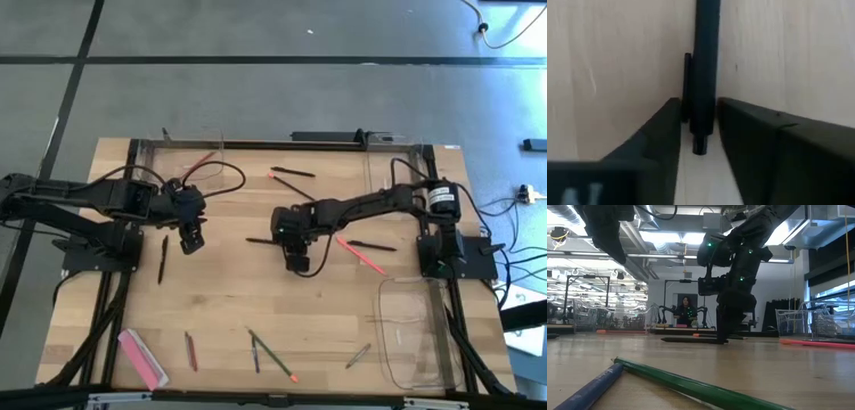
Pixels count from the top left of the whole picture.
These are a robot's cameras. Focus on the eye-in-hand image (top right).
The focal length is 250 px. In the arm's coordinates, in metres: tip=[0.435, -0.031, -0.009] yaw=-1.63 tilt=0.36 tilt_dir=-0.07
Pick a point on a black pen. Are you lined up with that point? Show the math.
Black pen: pixel (707, 18)
Going straight down, the gripper lands at: (700, 112)
Error right in the image ≈ 0.002 m
Error up in the image ≈ 0.039 m
Image right, in the arm's axes = (cos(yaw), sin(yaw)) = (cos(-1.63), sin(-1.63)) = (-0.059, -0.998)
Image up, in the arm's axes = (-sin(yaw), cos(yaw)) = (0.998, -0.059)
Move = error right × image right + error up × image up = 0.002 × (-0.059, -0.998) + 0.039 × (0.998, -0.059) = (0.039, -0.004) m
Target = tip + move = (0.435, -0.031) + (0.039, -0.004) = (0.474, -0.035) m
Distance to move = √(0.039² + (-0.004)²) = 0.039 m
Lined up (within 0.02 m)? 0.039 ≥ 0.02, so no
